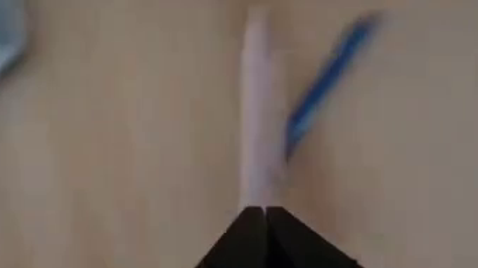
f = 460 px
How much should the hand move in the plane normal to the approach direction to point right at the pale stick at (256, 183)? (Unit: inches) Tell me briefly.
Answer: Go 0.1 in to the right and 1.0 in down.
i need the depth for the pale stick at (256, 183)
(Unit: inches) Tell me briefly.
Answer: Roughly 7.9 in.
